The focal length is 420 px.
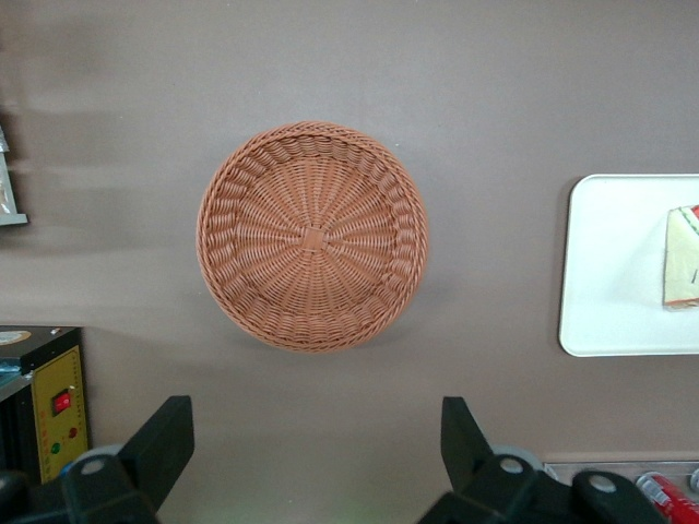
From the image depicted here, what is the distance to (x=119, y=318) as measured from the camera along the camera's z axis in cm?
60.2

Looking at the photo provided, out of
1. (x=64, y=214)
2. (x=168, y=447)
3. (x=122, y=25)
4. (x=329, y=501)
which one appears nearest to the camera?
(x=168, y=447)

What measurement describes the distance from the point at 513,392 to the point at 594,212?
28.9cm

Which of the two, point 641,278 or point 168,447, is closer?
point 168,447

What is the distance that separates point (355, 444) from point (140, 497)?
23.76 inches

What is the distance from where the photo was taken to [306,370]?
0.624 metres

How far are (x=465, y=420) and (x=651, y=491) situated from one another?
72.9 cm

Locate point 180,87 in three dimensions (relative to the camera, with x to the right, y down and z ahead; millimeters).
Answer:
(-225, -236, 551)

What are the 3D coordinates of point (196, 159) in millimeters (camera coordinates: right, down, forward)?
(-210, -145, 568)

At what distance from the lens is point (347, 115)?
56.4 centimetres

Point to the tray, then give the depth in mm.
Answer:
(611, 274), 612 mm

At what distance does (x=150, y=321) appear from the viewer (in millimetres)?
604

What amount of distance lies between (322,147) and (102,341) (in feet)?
1.374

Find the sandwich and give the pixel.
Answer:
(683, 258)

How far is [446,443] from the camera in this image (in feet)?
0.459

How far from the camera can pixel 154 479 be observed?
120mm

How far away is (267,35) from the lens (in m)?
0.544

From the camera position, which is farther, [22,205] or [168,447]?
[22,205]

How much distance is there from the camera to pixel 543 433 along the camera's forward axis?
0.654 meters
